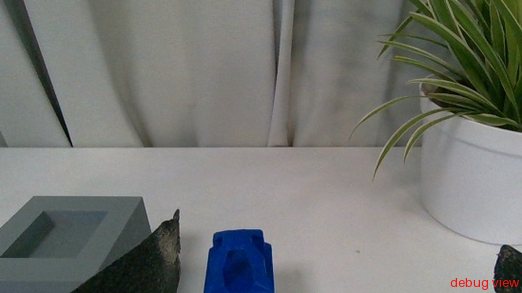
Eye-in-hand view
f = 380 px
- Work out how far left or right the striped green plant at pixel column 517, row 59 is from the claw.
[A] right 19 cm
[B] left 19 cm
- A
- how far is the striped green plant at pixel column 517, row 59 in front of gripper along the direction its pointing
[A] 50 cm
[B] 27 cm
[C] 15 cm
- B
